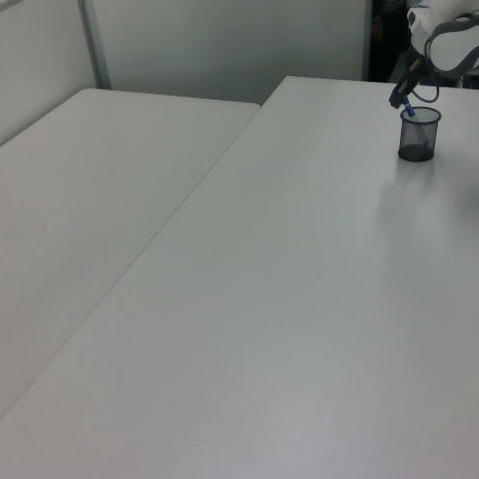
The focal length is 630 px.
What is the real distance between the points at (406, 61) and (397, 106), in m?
0.135
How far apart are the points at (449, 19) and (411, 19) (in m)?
0.125
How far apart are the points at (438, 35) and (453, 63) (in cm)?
5.8
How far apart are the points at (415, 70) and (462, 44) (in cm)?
21.7
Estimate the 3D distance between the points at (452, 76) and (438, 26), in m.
0.130
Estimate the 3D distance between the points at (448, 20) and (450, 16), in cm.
0.7
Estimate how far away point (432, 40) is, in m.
1.142
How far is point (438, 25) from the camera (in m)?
1.209
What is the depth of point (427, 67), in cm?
129.5
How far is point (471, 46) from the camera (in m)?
1.086
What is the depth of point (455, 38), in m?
1.097
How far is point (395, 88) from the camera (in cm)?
133.9
